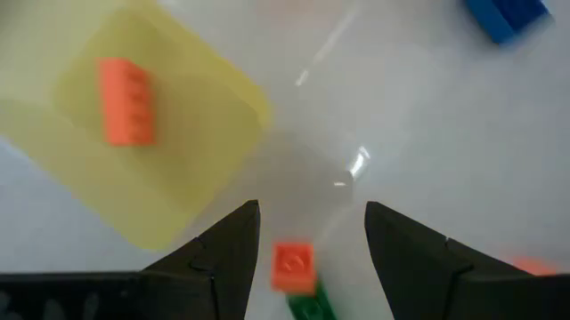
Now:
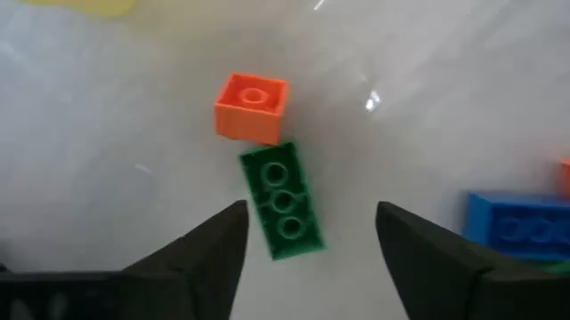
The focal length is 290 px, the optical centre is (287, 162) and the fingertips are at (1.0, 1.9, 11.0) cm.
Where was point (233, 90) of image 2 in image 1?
[280, 260]
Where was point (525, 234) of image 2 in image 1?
out of view
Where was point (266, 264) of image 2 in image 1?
out of view
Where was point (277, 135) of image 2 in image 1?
[313, 289]
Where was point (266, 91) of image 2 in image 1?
[301, 257]
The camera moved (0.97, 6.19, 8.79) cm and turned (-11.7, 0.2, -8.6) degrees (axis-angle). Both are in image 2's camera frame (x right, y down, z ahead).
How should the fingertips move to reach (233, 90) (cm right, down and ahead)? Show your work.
Same point in image 1: (280, 260)
Lens distortion: small
With the camera's turn undone = (280, 260) rotated by (11.7, -0.2, 8.6) degrees = (270, 196)
Parallax in y = 196 − 90 = 106 px
Pixels from centre = 196 − 162 = 34 px
Depth = (focal length × move down − pixels from centre × move ahead) ÷ parallax = (290 × 6.19 − 34 × 8.79) ÷ 106 = (1795.1 − 298.86) ÷ 106 = 1496.24 ÷ 106 = 14.1 cm
Right of the camera = (x − centre x) × depth ÷ focal length = (233 − 287) × 14.1 ÷ 290 = -2.6 cm
Down from the camera = (y − centre y) × depth ÷ focal length = (90 − 162) × 14.1 ÷ 290 = -3.5 cm
From the fingertips = (right, down, depth) − fingertips = (-2.6, -3.5, 14.1) − (1.0, 1.9, 11.0) = (-3.6, -5.4, 3.1) cm
If I closed now, would that point be between the fingertips? no
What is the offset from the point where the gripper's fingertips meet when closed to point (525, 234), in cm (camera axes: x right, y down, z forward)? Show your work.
Same point in image 1: out of view, so can't triangulate
Depth by eye ≈ 15.3 cm
Right of the camera = (x − centre x) × depth ÷ focal length = (525 − 287) × 15.3 ÷ 290 = 12.6 cm
Down from the camera = (y − centre y) × depth ÷ focal length = (234 − 162) × 15.3 ÷ 290 = 3.8 cm
From the fingertips = (right, down, depth) − fingertips = (12.6, 3.8, 15.3) − (1.0, 1.9, 11.0) = (11.6, 1.9, 4.3) cm
If I closed now, would that point be between the fingertips? no
